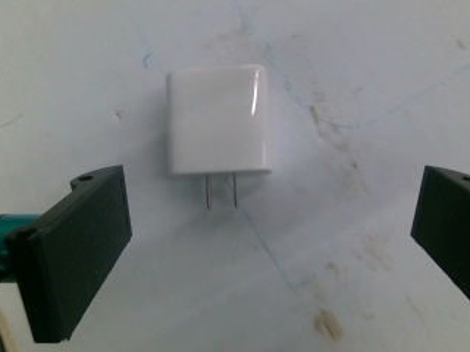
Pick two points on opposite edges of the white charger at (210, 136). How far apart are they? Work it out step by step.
True size ≈ 4.4 cm
Edges: (168, 138), (268, 134)
Apparent size = √((268 − 168)² + (138 − 134)²) = 100 px
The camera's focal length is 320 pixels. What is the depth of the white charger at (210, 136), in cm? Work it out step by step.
Distance = focal length × true size / apparent size = 320 × 4.4 / 100 = 14.1 cm
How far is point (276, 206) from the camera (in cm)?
16.2
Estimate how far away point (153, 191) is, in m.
0.17
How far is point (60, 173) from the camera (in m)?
0.17
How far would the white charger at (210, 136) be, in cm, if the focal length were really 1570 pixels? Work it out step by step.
Distance = focal length × true size / apparent size = 1570 × 4.4 / 100 = 69.1 cm
